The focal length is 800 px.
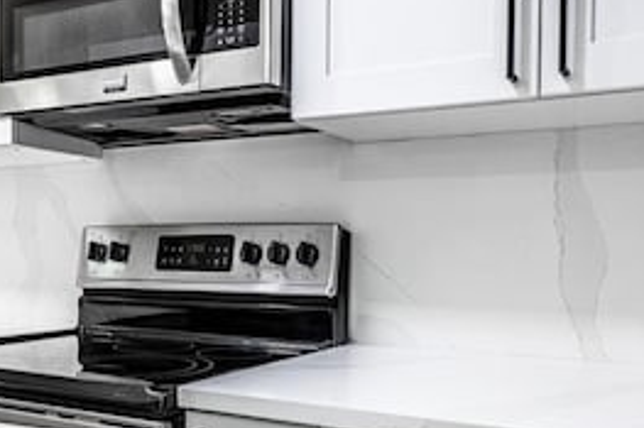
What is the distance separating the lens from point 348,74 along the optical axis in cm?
146

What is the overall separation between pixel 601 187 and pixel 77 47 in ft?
3.64

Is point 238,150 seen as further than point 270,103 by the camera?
Yes

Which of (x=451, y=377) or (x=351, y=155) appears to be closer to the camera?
(x=451, y=377)

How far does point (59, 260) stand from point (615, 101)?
1.53 metres

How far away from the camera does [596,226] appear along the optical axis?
1.57 metres

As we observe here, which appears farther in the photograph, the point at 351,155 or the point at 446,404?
the point at 351,155

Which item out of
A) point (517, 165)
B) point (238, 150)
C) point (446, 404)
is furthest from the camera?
point (238, 150)

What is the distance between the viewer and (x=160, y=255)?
1.96m

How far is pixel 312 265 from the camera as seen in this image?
1.76 metres

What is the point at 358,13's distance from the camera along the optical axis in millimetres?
1452

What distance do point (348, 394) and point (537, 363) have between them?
53 centimetres

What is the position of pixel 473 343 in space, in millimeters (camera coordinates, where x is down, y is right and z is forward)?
(276, 318, 1668)

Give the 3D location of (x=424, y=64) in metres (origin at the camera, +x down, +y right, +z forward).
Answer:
(-0.25, 0.17, 1.39)

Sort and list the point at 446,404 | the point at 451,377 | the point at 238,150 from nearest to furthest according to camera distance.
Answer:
the point at 446,404, the point at 451,377, the point at 238,150

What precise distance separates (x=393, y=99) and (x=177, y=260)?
0.77 meters

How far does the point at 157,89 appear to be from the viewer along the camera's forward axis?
158 cm

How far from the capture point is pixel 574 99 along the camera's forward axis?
1322 millimetres

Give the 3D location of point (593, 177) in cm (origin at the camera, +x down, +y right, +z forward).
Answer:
(-7, 53, 158)

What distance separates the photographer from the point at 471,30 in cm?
135

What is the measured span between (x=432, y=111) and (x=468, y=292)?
0.45 metres

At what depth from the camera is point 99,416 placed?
4.16 feet

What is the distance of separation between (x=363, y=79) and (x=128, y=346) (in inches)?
33.4
